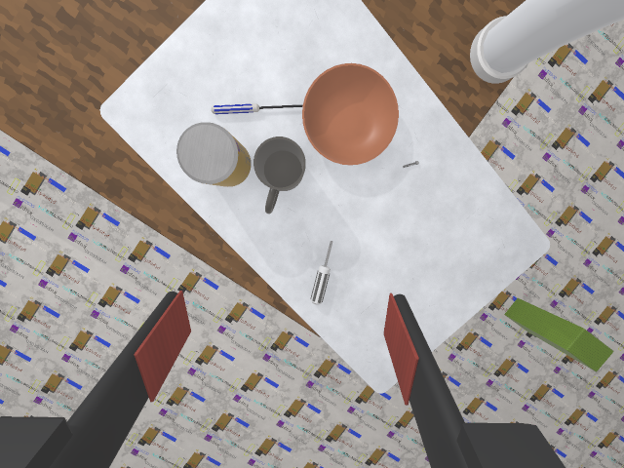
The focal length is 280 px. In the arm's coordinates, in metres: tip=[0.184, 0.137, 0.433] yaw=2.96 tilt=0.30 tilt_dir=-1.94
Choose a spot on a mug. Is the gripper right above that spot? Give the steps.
Mug: pixel (279, 167)
Where the gripper would land: (293, 224)
Gap right in the picture ≈ -0.024 m
Gap up in the picture ≈ 0.092 m
Picture right, in the arm's axes = (cos(yaw), sin(yaw)) = (cos(2.96), sin(2.96)) = (-0.984, 0.181)
Picture up, in the arm's axes = (-sin(yaw), cos(yaw)) = (-0.181, -0.984)
Move = gap right × picture right + gap up × picture up = -0.024 × (-0.984, 0.181) + 0.092 × (-0.181, -0.984) = (0.007, -0.095) m
New position = tip + move = (0.184, 0.137) + (0.007, -0.095) = (0.191, 0.042) m
Length of the move = √(0.007² + (-0.095)²) = 0.095 m
Lined up (within 0.02 m)? 0.095 ≥ 0.02, so no
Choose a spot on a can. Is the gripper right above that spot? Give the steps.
Can: pixel (213, 155)
Where the gripper would land: (293, 224)
Gap right in the picture ≈ -0.098 m
Gap up in the picture ≈ 0.094 m
Picture right, in the arm's axes = (cos(yaw), sin(yaw)) = (cos(2.96), sin(2.96)) = (-0.984, 0.181)
Picture up, in the arm's axes = (-sin(yaw), cos(yaw)) = (-0.181, -0.984)
Move = gap right × picture right + gap up × picture up = -0.098 × (-0.984, 0.181) + 0.094 × (-0.181, -0.984) = (0.079, -0.110) m
New position = tip + move = (0.184, 0.137) + (0.079, -0.110) = (0.263, 0.027) m
Length of the move = √(0.079² + (-0.110)²) = 0.135 m
Lined up (within 0.02 m)? 0.135 ≥ 0.02, so no
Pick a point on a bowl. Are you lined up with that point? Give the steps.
Bowl: pixel (350, 114)
Where the gripper would land: (293, 224)
Gap right in the picture ≈ 0.089 m
Gap up in the picture ≈ 0.176 m
Picture right, in the arm's axes = (cos(yaw), sin(yaw)) = (cos(2.96), sin(2.96)) = (-0.984, 0.181)
Picture up, in the arm's axes = (-sin(yaw), cos(yaw)) = (-0.181, -0.984)
Move = gap right × picture right + gap up × picture up = 0.089 × (-0.984, 0.181) + 0.176 × (-0.181, -0.984) = (-0.119, -0.157) m
New position = tip + move = (0.184, 0.137) + (-0.119, -0.157) = (0.065, -0.020) m
Length of the move = √((-0.119)² + (-0.157)²) = 0.197 m
Lined up (within 0.02 m)? 0.197 ≥ 0.02, so no
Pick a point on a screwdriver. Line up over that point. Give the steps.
Screwdriver: pixel (321, 281)
Where the gripper would land: (293, 224)
Gap right in the picture ≈ 0.045 m
Gap up in the picture ≈ -0.091 m
Picture right, in the arm's axes = (cos(yaw), sin(yaw)) = (cos(2.96), sin(2.96)) = (-0.984, 0.181)
Picture up, in the arm's axes = (-sin(yaw), cos(yaw)) = (-0.181, -0.984)
Move = gap right × picture right + gap up × picture up = 0.045 × (-0.984, 0.181) + (-0.091) × (-0.181, -0.984) = (-0.028, 0.098) m
New position = tip + move = (0.184, 0.137) + (-0.028, 0.098) = (0.156, 0.235) m
Length of the move = √((-0.028)² + 0.098²) = 0.102 m
Lined up to begin with (within 0.02 m)? 0.102 ≥ 0.02, so no
